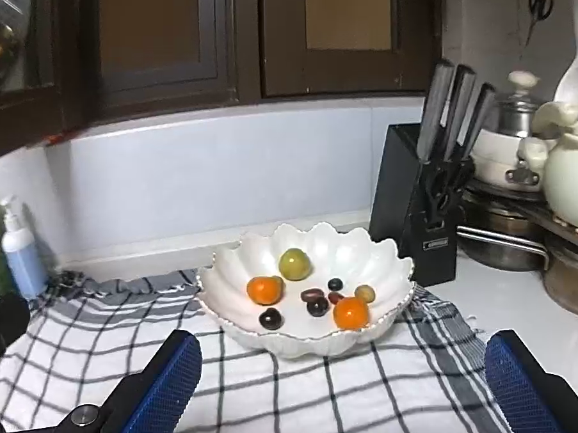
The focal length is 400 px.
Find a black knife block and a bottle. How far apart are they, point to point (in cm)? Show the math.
Black knife block: at (424, 229), depth ~ 55.8 cm
Bottle: at (29, 275), depth ~ 47.8 cm
Offset in the image plane ~ 62.0 cm
Depth offset = 55.8 - 47.8 = 8.0 cm
Total distance = sqrt(offset in the image plane**2 + depth offset**2) = sqrt(62.0**2 + 8.0**2) = 62.5 cm
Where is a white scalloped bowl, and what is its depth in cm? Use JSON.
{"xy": [353, 258], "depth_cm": 60.0}
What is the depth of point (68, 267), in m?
0.555
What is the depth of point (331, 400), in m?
0.385
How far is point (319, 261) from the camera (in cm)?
61.5
